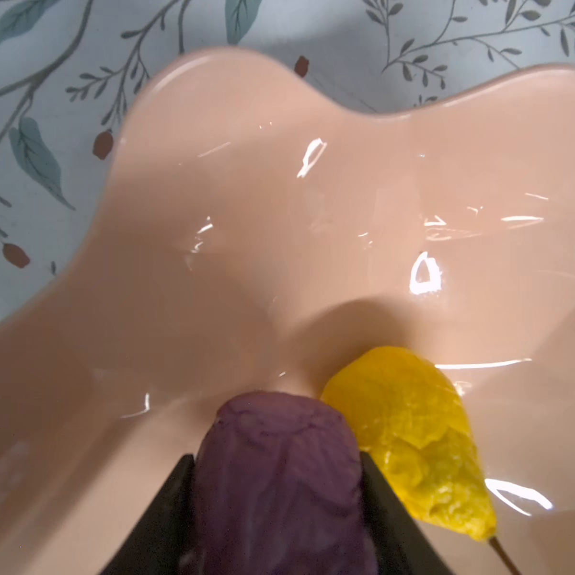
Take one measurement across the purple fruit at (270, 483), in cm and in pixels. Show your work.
True size: about 4.0 cm
Edges: (193, 483), (360, 483)
Apparent size = 360 - 193 = 167 px
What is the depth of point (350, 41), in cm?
13.7
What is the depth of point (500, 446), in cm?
13.9
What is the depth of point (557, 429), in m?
0.131
